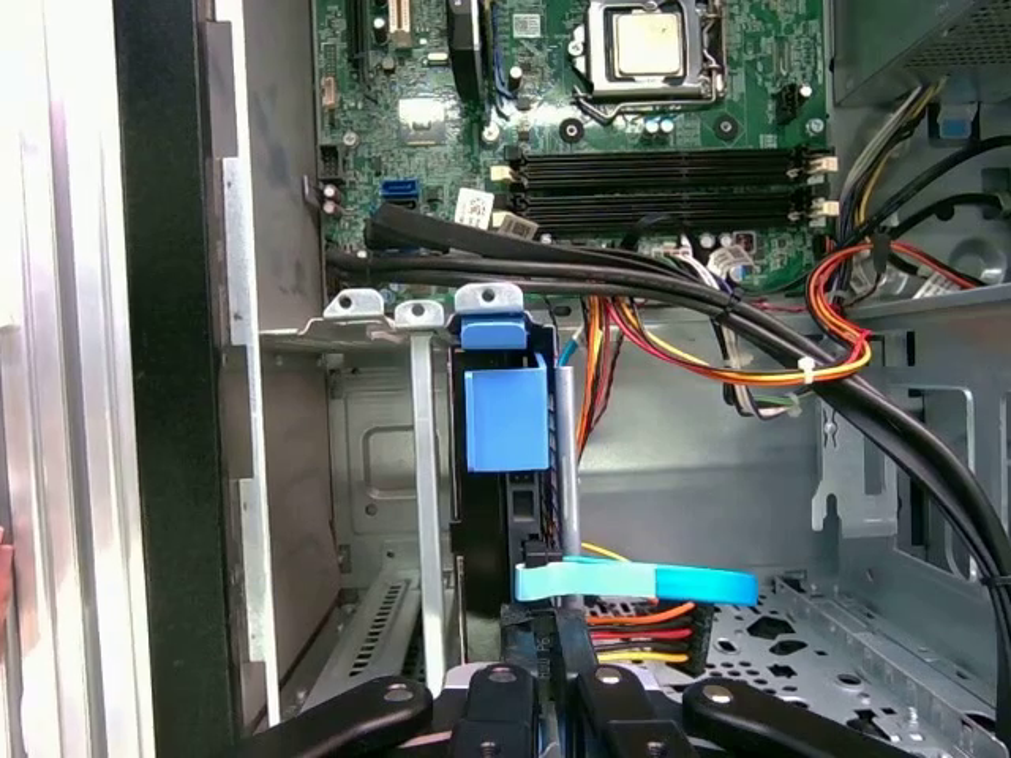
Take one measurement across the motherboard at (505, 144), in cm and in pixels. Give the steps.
Real size: about 24.6 cm
Edges: (319, 144), (826, 144)
Size in the image = 826 - 319 = 507 px
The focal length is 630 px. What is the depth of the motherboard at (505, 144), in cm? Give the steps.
Depth = focal length * real size / size in the image = 630 * 24.6 / 507 = 30.6 cm
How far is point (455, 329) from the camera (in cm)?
16.7
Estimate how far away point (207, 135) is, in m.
0.143
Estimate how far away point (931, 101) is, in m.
0.311
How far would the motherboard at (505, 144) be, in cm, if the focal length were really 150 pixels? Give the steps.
Depth = focal length * real size / size in the image = 150 * 24.6 / 507 = 7.3 cm
